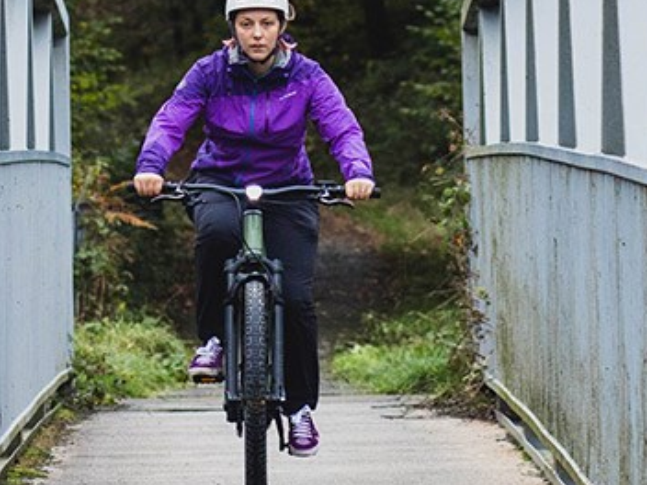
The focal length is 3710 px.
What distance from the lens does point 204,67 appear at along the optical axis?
12801mm

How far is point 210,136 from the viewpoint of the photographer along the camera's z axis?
13136mm

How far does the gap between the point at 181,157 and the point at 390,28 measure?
6.39 m

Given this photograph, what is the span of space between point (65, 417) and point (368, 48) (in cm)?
4562

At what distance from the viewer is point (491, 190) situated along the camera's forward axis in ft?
55.0

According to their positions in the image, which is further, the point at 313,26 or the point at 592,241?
the point at 313,26

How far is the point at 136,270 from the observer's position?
42.1m

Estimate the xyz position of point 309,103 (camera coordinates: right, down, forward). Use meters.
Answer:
(-0.05, -0.48, 12.94)

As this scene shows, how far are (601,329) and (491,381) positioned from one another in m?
5.96

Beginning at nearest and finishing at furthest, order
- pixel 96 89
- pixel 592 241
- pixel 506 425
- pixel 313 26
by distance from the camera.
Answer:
pixel 592 241
pixel 506 425
pixel 96 89
pixel 313 26

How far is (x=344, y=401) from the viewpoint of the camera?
63.8 feet

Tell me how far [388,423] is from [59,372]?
171 centimetres

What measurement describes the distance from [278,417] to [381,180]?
41.6m

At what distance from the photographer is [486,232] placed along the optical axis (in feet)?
56.5

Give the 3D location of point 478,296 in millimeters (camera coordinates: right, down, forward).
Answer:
(736, 257, 17597)

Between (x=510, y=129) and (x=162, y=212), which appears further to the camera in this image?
(x=162, y=212)

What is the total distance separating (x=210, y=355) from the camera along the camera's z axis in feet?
43.3

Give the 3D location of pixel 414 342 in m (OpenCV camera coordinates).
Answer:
(0.68, 0.75, 27.69)

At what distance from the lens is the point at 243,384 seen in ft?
40.0

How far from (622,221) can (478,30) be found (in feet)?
26.8

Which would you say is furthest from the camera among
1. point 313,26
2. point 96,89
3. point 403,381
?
point 313,26

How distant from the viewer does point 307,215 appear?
1293cm
